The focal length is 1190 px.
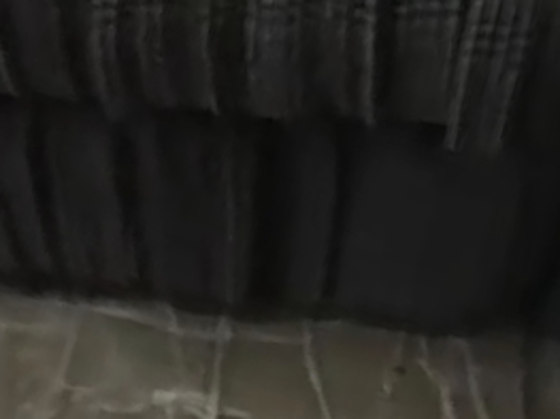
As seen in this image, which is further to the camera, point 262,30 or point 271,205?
point 271,205

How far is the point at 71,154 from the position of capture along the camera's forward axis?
0.425 m

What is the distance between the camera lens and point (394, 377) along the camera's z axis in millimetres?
470

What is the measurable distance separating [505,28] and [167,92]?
0.110 m

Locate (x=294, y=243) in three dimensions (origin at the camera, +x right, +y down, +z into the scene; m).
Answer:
(0.005, 0.013, 0.443)

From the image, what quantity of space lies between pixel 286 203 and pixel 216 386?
0.271 feet

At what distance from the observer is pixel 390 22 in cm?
36.2

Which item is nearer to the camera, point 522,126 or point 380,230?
point 522,126

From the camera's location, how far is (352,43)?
36.6 cm

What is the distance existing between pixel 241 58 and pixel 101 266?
5.03 inches

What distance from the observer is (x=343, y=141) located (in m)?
0.412

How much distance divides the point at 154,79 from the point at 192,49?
1.8 centimetres

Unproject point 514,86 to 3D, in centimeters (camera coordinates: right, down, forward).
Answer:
(7.1, -3.7, 36.3)

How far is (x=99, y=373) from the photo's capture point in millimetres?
461

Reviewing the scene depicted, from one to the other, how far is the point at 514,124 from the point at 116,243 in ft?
0.535

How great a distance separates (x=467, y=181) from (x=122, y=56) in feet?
0.418

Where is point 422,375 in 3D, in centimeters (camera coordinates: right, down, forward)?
(5.6, 6.5, 47.1)

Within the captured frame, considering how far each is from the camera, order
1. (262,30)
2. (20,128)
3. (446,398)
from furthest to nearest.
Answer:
(446,398) → (20,128) → (262,30)

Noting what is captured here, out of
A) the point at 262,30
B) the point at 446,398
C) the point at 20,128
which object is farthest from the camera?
the point at 446,398

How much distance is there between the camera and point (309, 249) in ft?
1.463

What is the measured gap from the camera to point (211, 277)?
0.457 metres

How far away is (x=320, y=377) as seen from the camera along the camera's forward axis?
0.467 m

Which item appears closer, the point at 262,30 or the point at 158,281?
the point at 262,30
